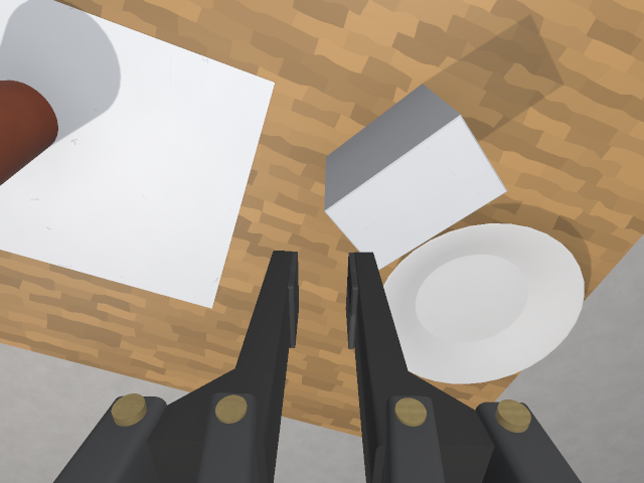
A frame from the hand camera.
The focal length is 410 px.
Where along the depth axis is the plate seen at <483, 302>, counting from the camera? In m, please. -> about 0.378 m
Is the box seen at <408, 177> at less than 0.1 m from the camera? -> no
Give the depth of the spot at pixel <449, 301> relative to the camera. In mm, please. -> about 378 mm
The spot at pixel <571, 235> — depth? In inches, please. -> about 13.6 in
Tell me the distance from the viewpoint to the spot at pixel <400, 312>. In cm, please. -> about 37.7 cm
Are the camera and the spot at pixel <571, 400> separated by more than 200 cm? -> no
